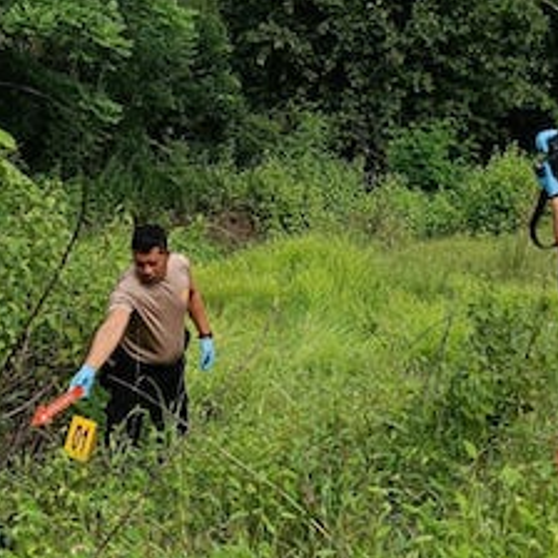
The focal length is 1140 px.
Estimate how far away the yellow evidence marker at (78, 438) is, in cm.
394.7
